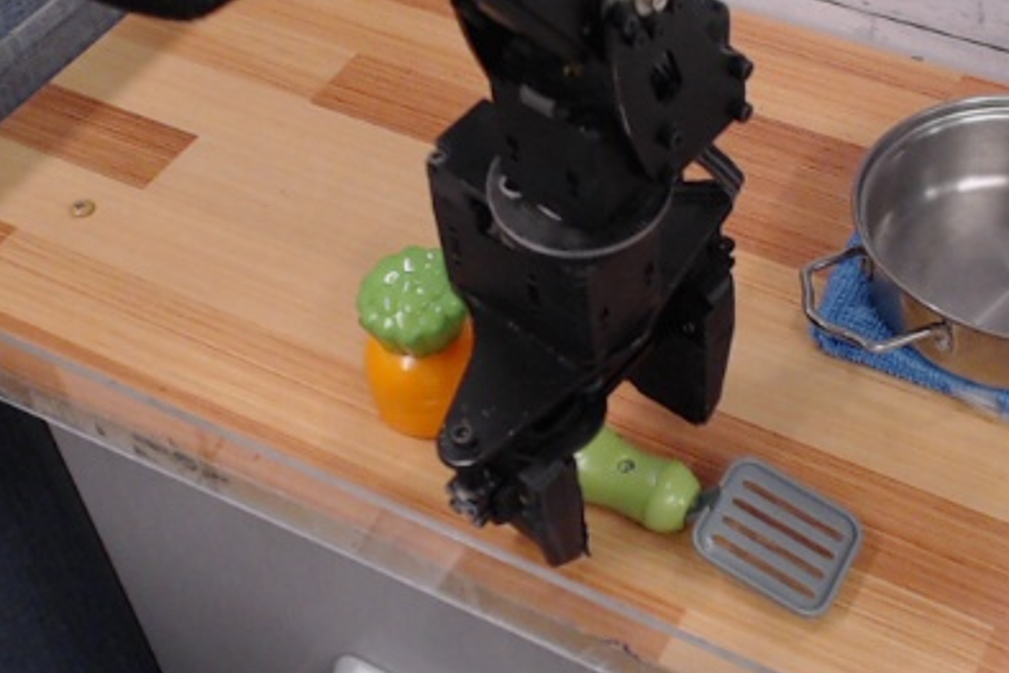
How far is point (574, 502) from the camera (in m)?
0.375
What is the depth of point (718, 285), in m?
0.390
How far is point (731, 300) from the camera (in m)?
0.396
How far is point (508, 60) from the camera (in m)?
0.310
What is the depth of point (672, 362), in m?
0.413
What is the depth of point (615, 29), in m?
0.272
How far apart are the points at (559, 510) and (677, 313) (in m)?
0.060
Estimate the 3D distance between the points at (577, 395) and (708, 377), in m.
0.049
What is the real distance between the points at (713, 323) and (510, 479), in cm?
6.9
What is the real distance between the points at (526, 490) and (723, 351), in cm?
7.7
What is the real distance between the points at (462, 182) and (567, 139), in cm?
4.1
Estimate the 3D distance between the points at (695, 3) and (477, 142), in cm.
7.4
